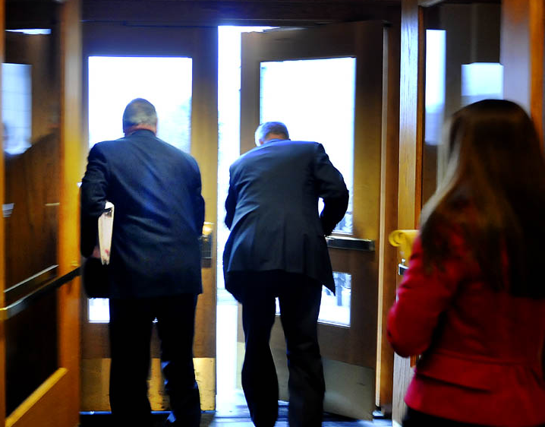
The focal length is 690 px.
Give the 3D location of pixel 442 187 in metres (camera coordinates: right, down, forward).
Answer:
(0.35, -0.05, 1.41)

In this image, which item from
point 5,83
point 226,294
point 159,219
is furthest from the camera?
point 226,294

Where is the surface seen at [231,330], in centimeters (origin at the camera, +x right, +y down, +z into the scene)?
(-33, 93, 552)

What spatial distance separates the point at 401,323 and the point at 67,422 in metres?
2.00

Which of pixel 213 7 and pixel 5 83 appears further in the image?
pixel 213 7

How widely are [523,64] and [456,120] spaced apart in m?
0.64

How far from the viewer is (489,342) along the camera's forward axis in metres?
1.37

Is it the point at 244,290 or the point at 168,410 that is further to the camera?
the point at 168,410

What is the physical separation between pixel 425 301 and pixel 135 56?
7.92 feet

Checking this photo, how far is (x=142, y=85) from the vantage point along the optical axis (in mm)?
3401

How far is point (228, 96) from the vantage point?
6.92 metres

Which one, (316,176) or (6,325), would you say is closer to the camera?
(6,325)

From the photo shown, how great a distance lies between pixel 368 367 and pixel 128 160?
62.2 inches

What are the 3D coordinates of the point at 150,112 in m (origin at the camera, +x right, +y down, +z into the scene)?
(-0.50, -0.41, 2.83)

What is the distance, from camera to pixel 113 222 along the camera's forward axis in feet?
8.83

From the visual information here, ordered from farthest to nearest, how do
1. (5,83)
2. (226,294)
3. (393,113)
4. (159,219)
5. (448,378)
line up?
(226,294) > (393,113) > (159,219) > (5,83) > (448,378)

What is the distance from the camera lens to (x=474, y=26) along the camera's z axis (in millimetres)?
2584

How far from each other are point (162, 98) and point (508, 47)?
1.87m

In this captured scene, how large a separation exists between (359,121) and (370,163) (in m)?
0.22

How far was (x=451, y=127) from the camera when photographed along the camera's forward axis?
1.46m

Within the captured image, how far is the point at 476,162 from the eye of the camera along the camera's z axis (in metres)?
1.36

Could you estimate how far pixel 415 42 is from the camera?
267cm

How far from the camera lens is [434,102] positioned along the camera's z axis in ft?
8.90
